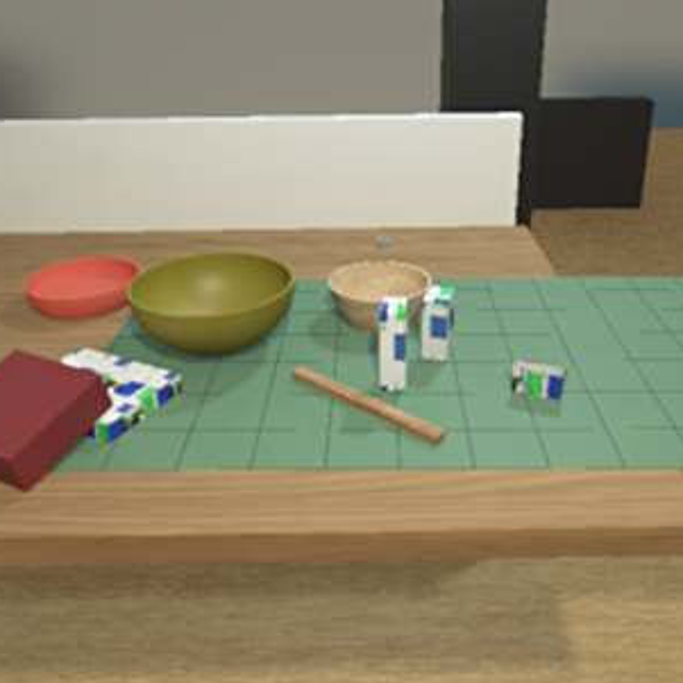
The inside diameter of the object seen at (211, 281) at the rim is 15 cm.
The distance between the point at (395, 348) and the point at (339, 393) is 6 cm.
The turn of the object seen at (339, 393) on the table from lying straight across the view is 43°.
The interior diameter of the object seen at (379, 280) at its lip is 10 cm.
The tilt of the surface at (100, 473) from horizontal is 2°.
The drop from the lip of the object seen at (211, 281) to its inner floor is 6 cm.
